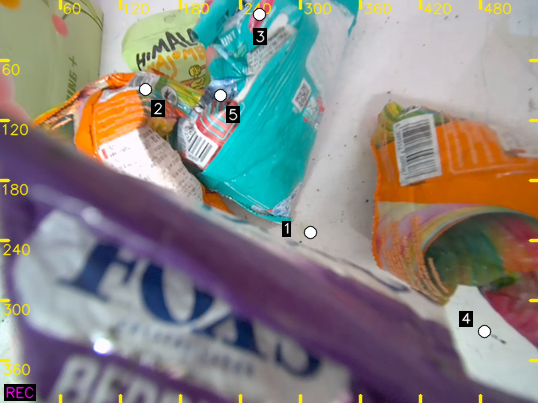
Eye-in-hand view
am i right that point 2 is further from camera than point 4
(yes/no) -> no
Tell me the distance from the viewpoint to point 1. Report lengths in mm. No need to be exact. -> 175 mm
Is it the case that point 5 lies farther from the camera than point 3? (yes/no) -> yes
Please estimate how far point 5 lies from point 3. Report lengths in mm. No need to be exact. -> 45 mm
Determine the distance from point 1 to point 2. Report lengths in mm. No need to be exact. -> 136 mm
